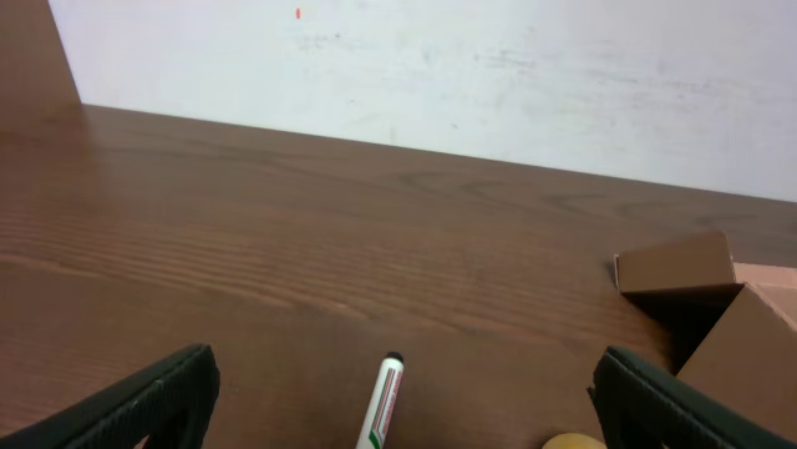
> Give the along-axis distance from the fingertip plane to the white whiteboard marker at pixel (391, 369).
~13 cm
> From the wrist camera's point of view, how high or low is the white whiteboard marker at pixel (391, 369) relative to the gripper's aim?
13 cm down
